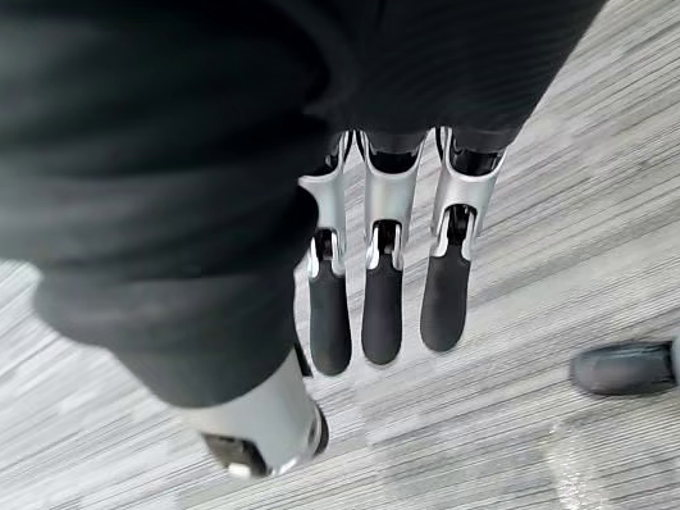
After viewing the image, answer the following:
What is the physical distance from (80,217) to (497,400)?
576mm

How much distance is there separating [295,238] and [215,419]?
0.033 meters

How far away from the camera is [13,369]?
1094 millimetres

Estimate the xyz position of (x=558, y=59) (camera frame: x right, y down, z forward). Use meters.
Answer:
(0.044, -0.039, 0.078)

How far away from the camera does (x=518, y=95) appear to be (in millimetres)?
85

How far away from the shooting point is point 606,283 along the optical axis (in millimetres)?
480

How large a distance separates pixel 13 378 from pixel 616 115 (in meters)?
1.495

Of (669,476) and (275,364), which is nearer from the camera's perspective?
(275,364)

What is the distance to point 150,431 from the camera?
79.8 centimetres

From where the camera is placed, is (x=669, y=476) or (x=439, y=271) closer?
(x=439, y=271)

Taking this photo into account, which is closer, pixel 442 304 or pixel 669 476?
pixel 442 304

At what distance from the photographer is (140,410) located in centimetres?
82.2

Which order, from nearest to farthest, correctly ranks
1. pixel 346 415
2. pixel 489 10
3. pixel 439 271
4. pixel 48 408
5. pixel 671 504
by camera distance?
pixel 489 10, pixel 439 271, pixel 671 504, pixel 346 415, pixel 48 408

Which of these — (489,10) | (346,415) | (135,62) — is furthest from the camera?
(346,415)

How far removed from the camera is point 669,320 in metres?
0.444

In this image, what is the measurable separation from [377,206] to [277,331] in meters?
0.082

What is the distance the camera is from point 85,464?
874 millimetres

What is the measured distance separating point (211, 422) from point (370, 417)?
58.6 cm

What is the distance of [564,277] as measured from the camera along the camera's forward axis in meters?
0.503

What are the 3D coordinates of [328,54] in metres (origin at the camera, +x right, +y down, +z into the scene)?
(-0.002, -0.028, 0.055)

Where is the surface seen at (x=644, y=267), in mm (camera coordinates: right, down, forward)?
(377, 15, 462)

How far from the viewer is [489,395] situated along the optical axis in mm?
527
